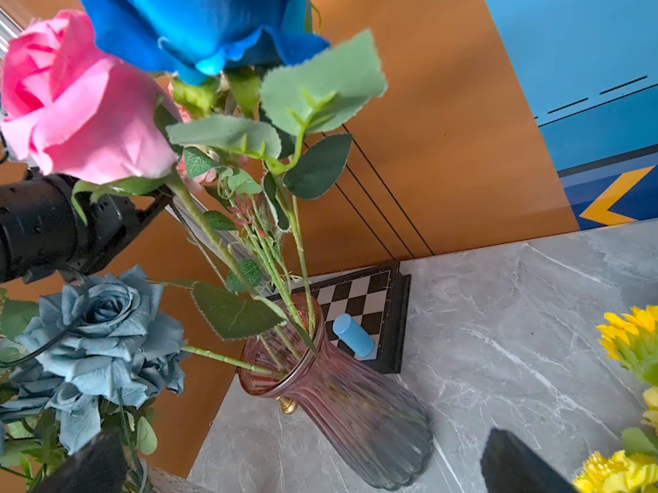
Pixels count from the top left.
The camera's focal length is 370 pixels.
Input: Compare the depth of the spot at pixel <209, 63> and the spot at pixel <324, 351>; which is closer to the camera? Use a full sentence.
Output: The nearer to the camera, of the spot at pixel <209, 63> and the spot at pixel <324, 351>, is the spot at pixel <209, 63>.
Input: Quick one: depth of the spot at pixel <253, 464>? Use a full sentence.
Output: The spot at pixel <253, 464> sits 56.5 cm from the camera.
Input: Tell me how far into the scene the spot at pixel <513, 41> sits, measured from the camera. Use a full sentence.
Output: The camera sees the spot at pixel <513, 41> at a depth of 37.1 cm.
